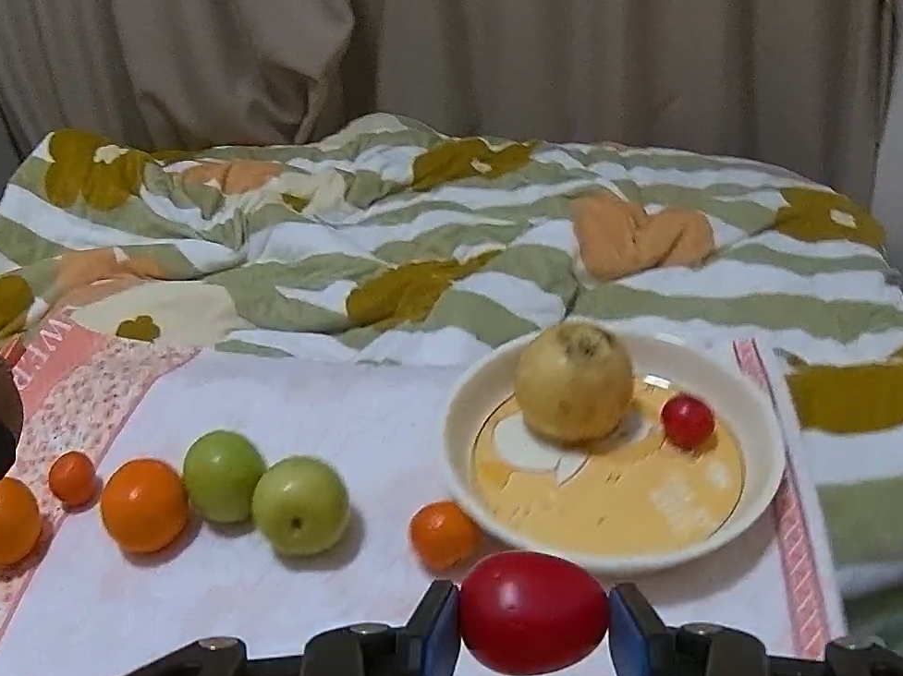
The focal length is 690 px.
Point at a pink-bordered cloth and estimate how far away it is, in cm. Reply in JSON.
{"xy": [243, 603], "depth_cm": 34.5}
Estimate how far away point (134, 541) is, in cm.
35.1
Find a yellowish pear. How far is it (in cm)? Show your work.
Pixel: (576, 384)
Opposite edges: (550, 328), (599, 442)
Apparent size = sqrt((599 - 550)**2 + (442 - 328)**2) = 124 px
Actual size ~ 7.3 cm
Depth = focal length * actual size / apparent size = 690 * 7.3 / 124 = 40.6 cm
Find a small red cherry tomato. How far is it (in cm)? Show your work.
Pixel: (687, 419)
Opposite edges: (662, 406), (711, 439)
Apparent size = sqrt((711 - 662)**2 + (439 - 406)**2) = 59 px
Actual size ~ 3.5 cm
Depth = focal length * actual size / apparent size = 690 * 3.5 / 59 = 40.9 cm
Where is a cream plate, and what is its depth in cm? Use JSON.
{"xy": [760, 502], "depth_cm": 34.5}
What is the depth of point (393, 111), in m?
1.41
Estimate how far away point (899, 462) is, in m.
0.55
